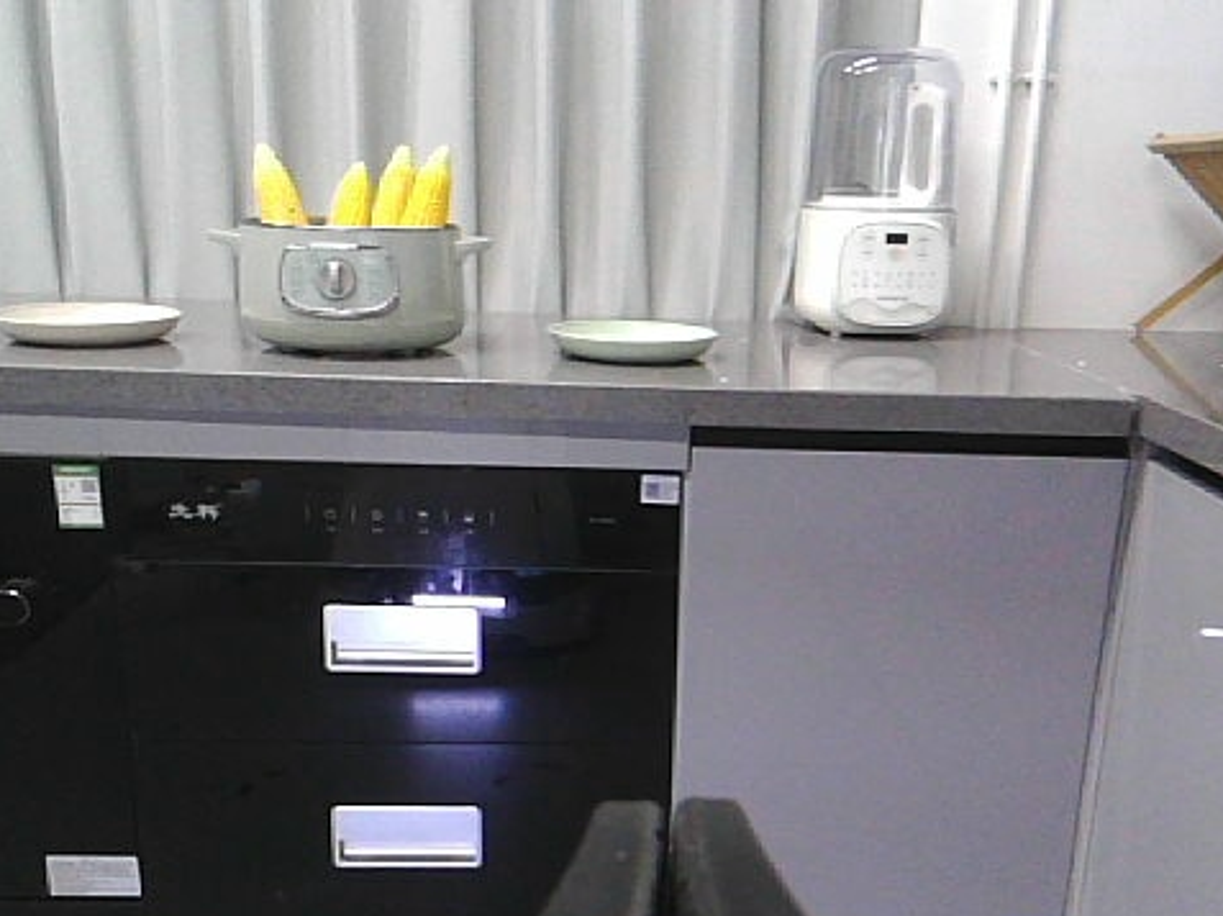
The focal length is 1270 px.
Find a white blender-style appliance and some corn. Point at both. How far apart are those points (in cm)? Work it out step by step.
White blender-style appliance: at (880, 216), depth ≈ 162.1 cm
Corn: at (429, 198), depth ≈ 143.2 cm
Offset across the image ≈ 53.8 cm
Depth offset = 162.1 − 143.2 = 18.9 cm
Distance = √(offset across the image² + depth offset²) = √(53.8² + 18.9²) = 57.0 cm
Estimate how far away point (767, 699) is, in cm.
137.2
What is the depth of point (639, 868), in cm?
10.3
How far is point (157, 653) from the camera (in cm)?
132.4
